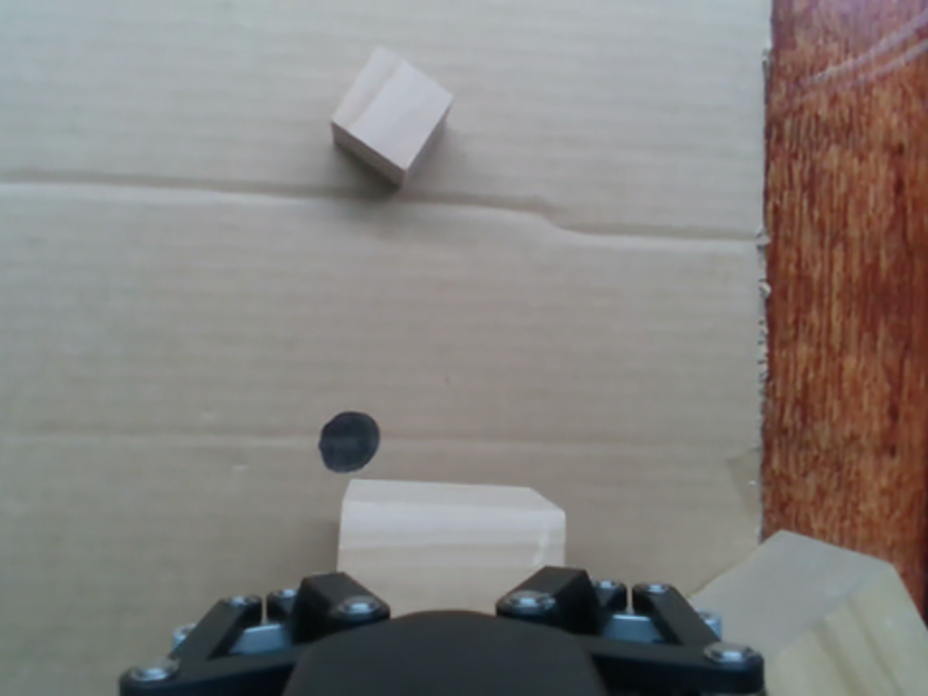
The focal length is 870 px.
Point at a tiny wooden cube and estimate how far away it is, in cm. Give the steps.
Position in the image: (389, 115)
Opposite edges: (362, 157), (419, 72)
Size in pixels = sqrt((419 - 362)^2 + (157 - 72)^2) = 102 px
Real size ≈ 3.4 cm
Depth = focal length * real size / size in pixels = 870 * 3.4 / 102 = 29.0 cm
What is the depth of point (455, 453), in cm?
31.8
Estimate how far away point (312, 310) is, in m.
0.314
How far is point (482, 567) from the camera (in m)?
0.236
